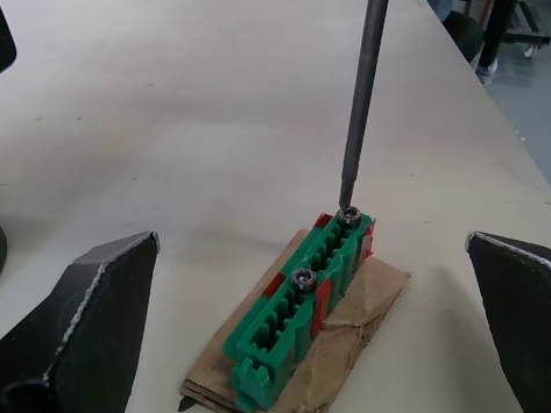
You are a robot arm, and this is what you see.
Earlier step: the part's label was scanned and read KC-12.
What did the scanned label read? The scanned label read KC-12.
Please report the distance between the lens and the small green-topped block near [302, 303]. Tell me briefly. Roughly 0.091 m.
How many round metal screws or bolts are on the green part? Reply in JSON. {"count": 2}
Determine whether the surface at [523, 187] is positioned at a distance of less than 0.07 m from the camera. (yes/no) no
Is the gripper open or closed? It's open.
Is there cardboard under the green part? Yes, there is.
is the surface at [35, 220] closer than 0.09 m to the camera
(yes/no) no
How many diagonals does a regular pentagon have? Five diagonals.
